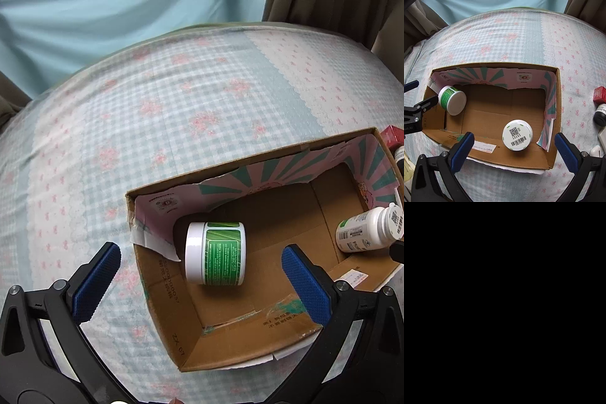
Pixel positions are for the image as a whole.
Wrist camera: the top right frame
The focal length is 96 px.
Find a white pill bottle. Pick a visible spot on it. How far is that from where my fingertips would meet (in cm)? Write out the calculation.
Where the fingertips would meet: at (514, 132), depth ~ 12.9 cm
White pill bottle: at (517, 136), depth ~ 11.5 cm
Ahead = object depth - fingertip depth = 11.5 - 12.9 = -1.4 cm
Right of the fingertips ~ 0.4 cm
Down from the fingertips ~ 0.2 cm
Distance = sqrt(ahead**2 + right**2 + down**2) = sqrt((-1.4)**2 + 0.4**2 + 0.2**2) = 1.5 cm
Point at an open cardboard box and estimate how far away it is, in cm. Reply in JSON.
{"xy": [558, 99], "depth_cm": 12.4}
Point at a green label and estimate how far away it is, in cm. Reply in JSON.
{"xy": [445, 98], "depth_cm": 17.7}
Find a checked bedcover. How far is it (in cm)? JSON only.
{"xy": [513, 39], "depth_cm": 25.8}
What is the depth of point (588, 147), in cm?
18.0
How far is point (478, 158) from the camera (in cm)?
12.3
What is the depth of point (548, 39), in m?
0.244
